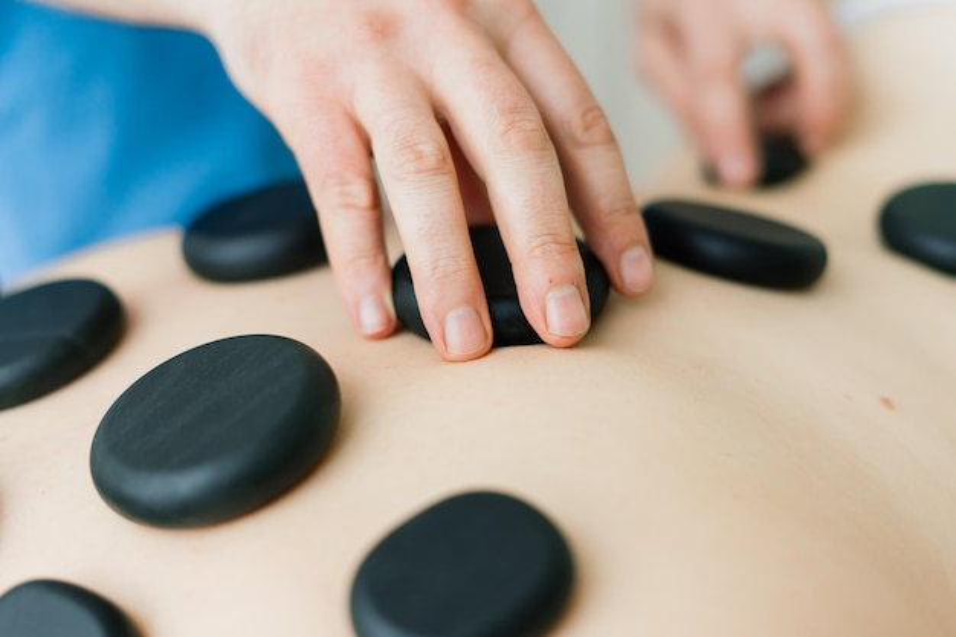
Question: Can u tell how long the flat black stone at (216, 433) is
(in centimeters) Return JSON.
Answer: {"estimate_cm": 7.3}

